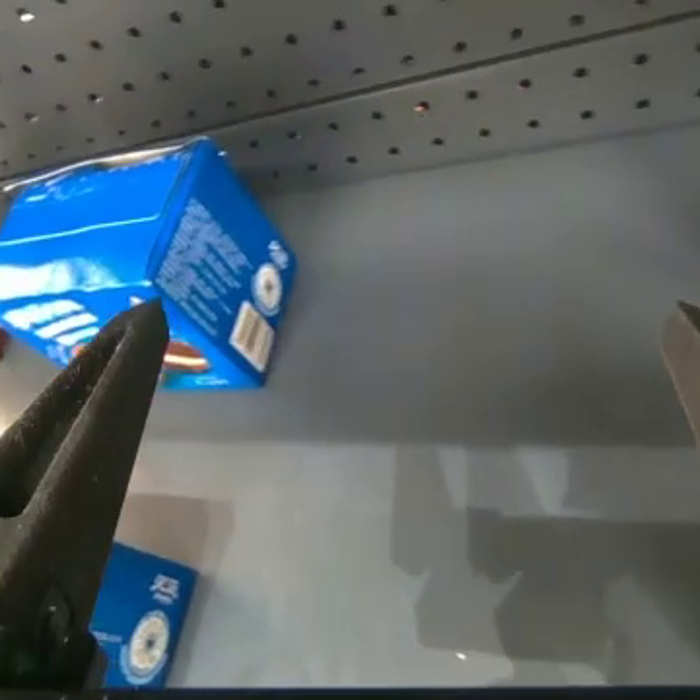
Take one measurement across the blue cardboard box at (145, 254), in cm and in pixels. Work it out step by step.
Actual span: about 13.8 cm
Edges: (4, 223), (291, 286)
Apparent span = sqrt((291 - 4)^2 + (286 - 223)^2) = 294 px
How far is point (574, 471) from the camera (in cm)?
24.1
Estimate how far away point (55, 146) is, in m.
0.378
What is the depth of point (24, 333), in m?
0.300
